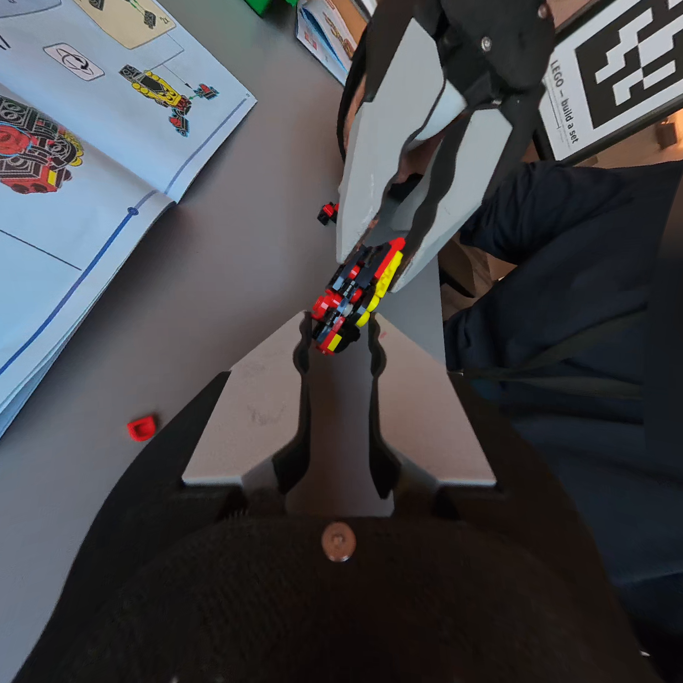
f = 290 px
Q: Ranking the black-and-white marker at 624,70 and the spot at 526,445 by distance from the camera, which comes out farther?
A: The black-and-white marker at 624,70
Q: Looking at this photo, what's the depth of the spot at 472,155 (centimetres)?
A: Around 13.6 cm
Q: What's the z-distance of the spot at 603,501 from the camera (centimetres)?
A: Around 21.5 cm
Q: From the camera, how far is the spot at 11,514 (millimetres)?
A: Around 81 mm
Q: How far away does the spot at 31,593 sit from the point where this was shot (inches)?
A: Around 3.1 in
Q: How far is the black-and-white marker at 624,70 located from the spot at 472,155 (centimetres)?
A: Around 70.1 cm
